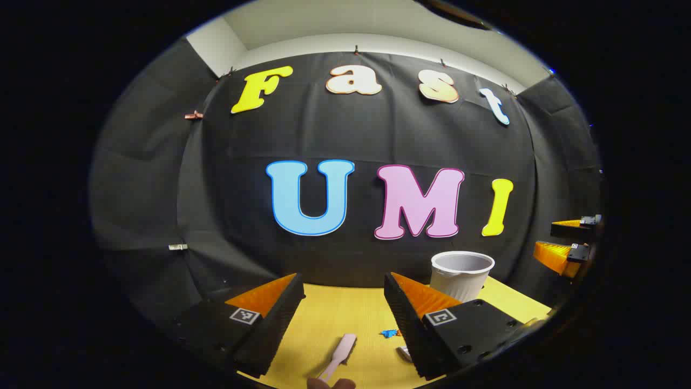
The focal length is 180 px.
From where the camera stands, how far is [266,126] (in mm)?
665

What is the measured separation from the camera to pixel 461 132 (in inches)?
24.67

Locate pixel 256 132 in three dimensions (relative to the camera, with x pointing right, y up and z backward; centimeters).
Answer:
(-40.4, 34.2, -66.3)

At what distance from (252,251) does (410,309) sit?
0.78m

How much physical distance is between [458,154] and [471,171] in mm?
108

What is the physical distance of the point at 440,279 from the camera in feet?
1.42

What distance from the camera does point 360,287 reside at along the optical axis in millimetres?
725

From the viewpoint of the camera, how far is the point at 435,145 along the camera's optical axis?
645 mm

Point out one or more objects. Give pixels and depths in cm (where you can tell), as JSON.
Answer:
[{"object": "white ribbed bin", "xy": [461, 272]}, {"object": "yellow desktop", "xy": [334, 313], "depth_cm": 52.2}, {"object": "pale pink broom handle", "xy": [339, 353]}]

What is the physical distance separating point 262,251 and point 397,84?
1097 millimetres

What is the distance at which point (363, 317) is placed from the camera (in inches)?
19.58

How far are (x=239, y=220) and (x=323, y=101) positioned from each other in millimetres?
712

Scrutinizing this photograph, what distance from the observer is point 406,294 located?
0.10 m

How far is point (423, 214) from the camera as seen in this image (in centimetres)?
64.7

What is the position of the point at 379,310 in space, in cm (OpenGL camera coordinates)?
(13.7, -51.1, -54.5)
